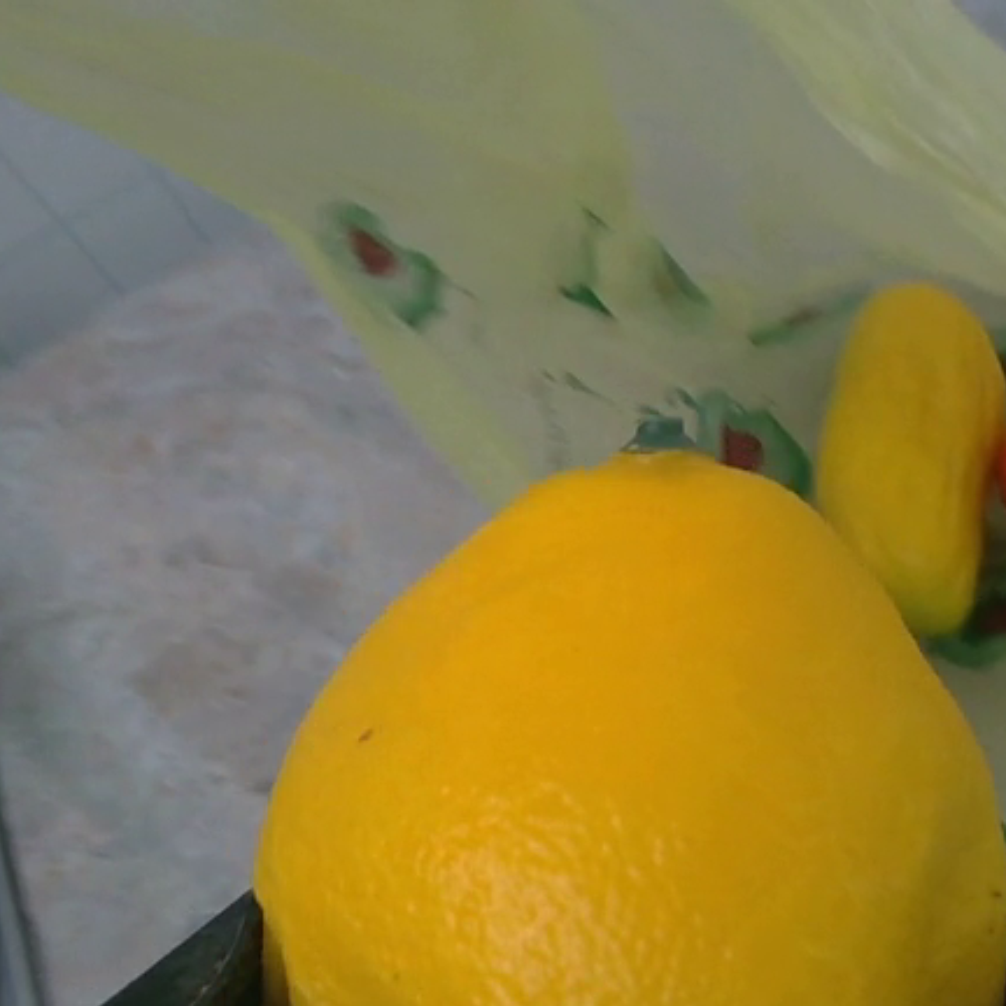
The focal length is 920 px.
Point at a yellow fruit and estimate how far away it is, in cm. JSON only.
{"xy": [632, 837], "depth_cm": 6.2}
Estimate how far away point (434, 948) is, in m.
0.062
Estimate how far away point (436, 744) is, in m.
0.069
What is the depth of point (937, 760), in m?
0.074
